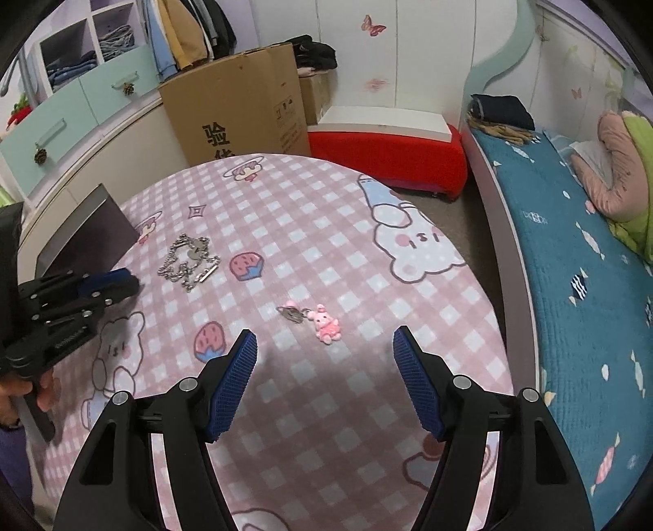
I want to know how far point x=138, y=100 is from the camera. [cm] A rough figure will do. Number only. Answer: 63
whats closer to the camera point x=476, y=119 or point x=148, y=436 Answer: point x=148, y=436
Say whether point x=315, y=156 sits closer to the lens than point x=367, y=359 does. Answer: no
Distance of point x=270, y=349 from the lens in cm? A rough figure will do. Number only. Answer: 15
please estimate depth for point x=242, y=166
[cm] A rough figure will do. Number only. Answer: 29
